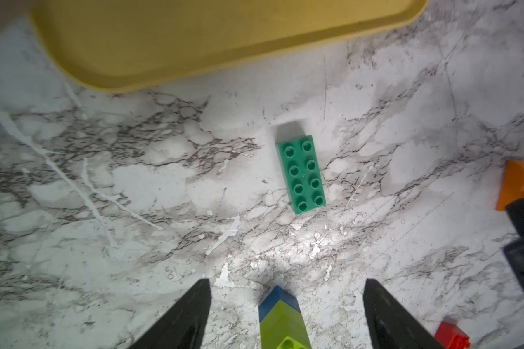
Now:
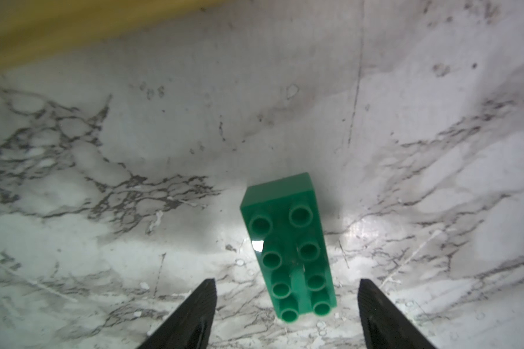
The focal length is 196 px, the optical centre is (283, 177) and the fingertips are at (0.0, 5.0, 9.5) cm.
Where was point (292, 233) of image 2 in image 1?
[304, 156]
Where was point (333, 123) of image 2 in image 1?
[316, 110]
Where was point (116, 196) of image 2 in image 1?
[203, 151]
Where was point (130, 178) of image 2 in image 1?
[213, 139]
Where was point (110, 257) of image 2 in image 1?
[191, 192]
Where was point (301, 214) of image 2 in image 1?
[308, 146]
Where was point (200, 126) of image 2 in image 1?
[253, 111]
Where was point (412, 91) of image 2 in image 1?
[349, 95]
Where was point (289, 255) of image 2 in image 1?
[300, 172]
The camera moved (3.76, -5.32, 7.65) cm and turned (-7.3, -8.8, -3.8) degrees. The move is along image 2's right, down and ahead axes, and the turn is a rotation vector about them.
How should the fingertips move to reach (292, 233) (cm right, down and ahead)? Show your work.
Match in image 1: (304, 156)
Lens distortion: small
Corrected for the turn = (304, 156) rotated by (7.3, 8.8, 3.8) degrees = (338, 132)
Parallax in y = 132 - 233 = -101 px
Pixels from centre = 132 - 177 = -45 px
Depth = (focal length * move down - pixels from centre * move ahead) / parallax = (196 * (-5.32) - (-45) * 7.65) / (-101) = (-1042.72 - (-344.25)) / (-101) = -698.47 / (-101) = 6.9 cm
Right of the camera: about 0.3 cm
Down from the camera: about 1.8 cm
From the fingertips = (right, down, depth) - fingertips = (0.3, 1.8, 6.9) - (0.0, 5.0, 9.5) = (0.3, -3.2, -2.6) cm
Would the fingertips close on that exact spot? no
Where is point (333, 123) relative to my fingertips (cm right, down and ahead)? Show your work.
Match in image 1: (316, 110)
Lens distortion: small, but non-square pixels can throw off triangulation
Depth: about 8.1 cm
Right of the camera = (x - centre x) * depth / focal length = (333 - 283) * 8.1 / 196 = 2.1 cm
Down from the camera = (y - centre y) * depth / focal length = (123 - 177) * 8.1 / 196 = -2.2 cm
From the fingertips = (right, down, depth) - fingertips = (2.1, -2.2, 8.1) - (0.0, 5.0, 9.5) = (2.1, -7.2, -1.4) cm
Would the fingertips close on that exact spot? no
